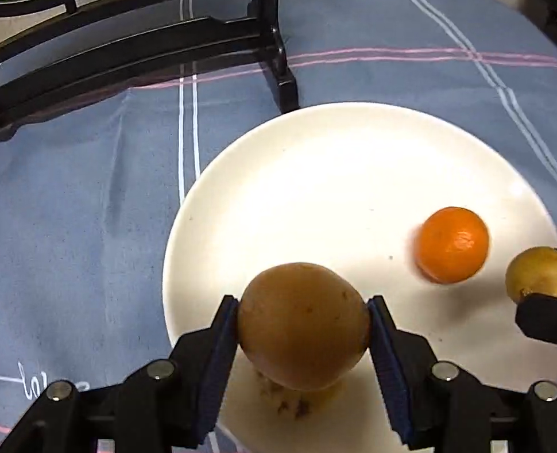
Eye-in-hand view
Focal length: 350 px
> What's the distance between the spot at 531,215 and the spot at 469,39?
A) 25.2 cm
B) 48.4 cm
A)
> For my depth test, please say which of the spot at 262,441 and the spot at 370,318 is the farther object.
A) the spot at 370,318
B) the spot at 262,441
B)
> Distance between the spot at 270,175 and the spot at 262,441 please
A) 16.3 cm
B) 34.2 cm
A)
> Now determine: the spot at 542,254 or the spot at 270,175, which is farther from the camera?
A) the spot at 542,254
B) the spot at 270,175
B)
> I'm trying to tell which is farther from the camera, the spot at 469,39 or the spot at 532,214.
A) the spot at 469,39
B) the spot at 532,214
A)
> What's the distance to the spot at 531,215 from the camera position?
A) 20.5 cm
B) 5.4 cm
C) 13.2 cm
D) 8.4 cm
A)
